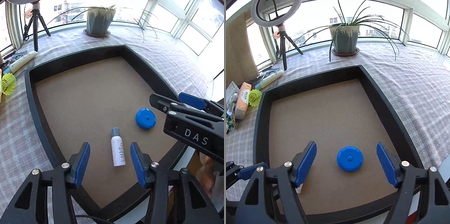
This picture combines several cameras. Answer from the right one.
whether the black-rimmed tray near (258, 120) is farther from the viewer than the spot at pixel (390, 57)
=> No.
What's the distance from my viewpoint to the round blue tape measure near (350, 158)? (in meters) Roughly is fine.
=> Around 0.18 m.
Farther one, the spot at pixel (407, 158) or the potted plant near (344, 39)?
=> The potted plant near (344, 39).
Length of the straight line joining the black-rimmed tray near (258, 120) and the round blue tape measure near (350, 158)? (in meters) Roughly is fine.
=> Around 0.23 m.
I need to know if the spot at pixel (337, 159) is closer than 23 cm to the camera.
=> Yes.
